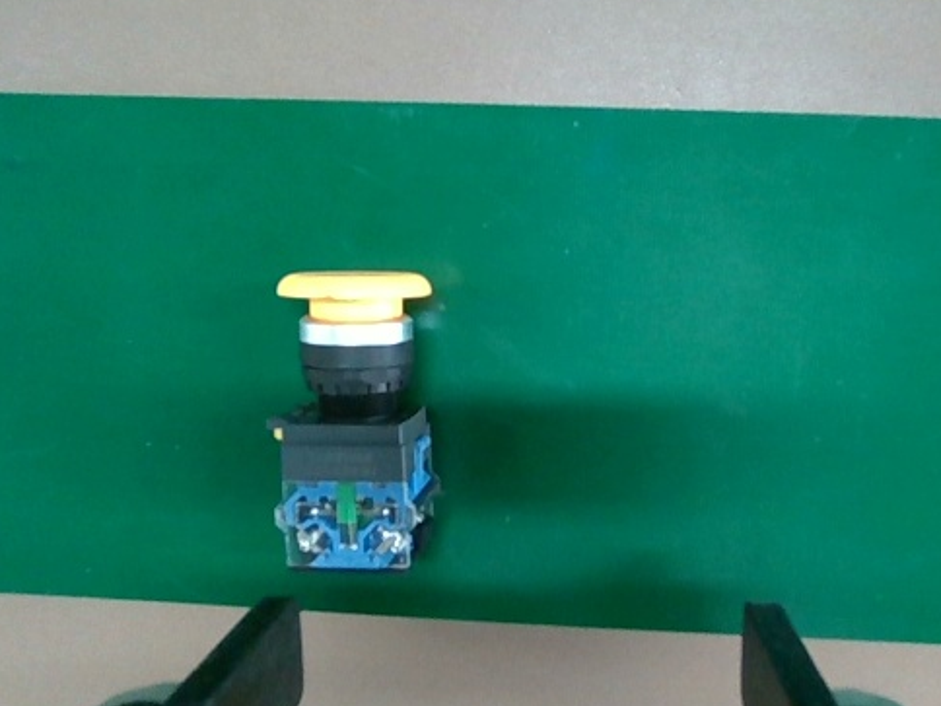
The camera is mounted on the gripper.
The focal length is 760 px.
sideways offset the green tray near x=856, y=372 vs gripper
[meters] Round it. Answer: right: 0.09 meters
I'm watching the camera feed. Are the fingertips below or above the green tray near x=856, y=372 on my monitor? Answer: below
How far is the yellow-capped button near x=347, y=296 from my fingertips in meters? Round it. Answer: approx. 0.09 meters
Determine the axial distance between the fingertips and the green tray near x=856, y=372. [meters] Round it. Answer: approx. 0.05 meters
